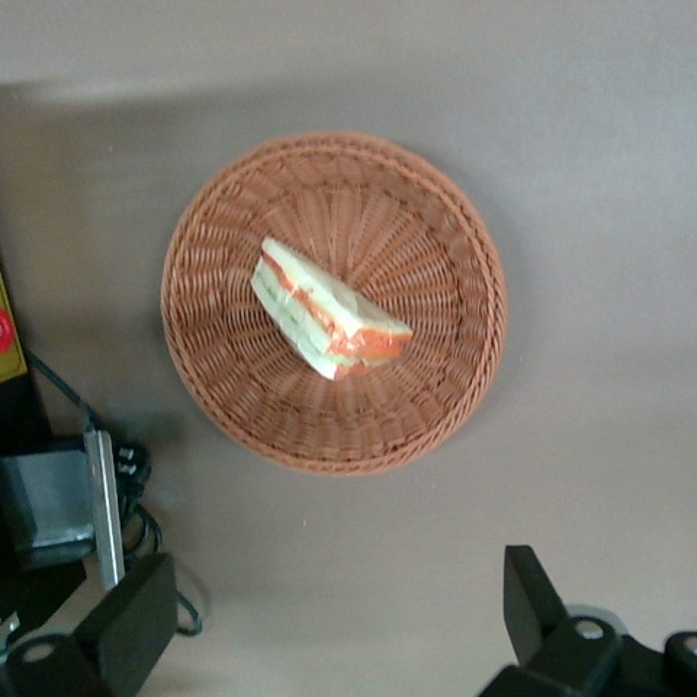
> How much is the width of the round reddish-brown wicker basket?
29.2 cm.
